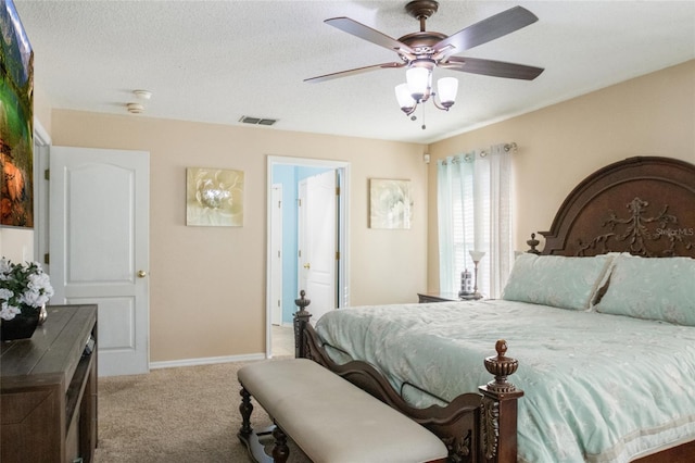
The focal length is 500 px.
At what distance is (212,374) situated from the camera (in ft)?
14.9

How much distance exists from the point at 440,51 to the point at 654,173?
1.94 m

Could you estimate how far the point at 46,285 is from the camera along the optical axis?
199cm

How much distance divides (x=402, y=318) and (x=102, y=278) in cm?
292

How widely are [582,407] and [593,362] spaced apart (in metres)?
0.24

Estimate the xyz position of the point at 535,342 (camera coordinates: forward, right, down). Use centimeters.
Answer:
(226, 85, 50)

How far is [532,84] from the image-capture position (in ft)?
12.5

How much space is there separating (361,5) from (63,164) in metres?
3.15

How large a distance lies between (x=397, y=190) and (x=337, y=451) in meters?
4.26

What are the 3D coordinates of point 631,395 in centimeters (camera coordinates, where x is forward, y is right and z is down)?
(190, 107, 62)

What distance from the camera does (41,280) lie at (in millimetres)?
1953

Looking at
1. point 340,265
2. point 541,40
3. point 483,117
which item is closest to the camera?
point 541,40

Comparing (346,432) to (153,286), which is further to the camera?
(153,286)

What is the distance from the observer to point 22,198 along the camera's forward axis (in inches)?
93.1

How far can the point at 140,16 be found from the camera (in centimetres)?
266

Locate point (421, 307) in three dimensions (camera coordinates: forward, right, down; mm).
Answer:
(3443, 508, 516)

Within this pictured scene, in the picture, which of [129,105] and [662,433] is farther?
[129,105]

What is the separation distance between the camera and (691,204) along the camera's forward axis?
3158mm

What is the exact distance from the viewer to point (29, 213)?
102 inches

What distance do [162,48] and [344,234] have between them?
9.87ft

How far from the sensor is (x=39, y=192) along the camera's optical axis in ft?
14.2

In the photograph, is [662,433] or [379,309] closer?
[662,433]

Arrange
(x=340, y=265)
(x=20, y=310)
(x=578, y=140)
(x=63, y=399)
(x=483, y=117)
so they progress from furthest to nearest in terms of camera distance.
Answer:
(x=340, y=265)
(x=483, y=117)
(x=578, y=140)
(x=20, y=310)
(x=63, y=399)
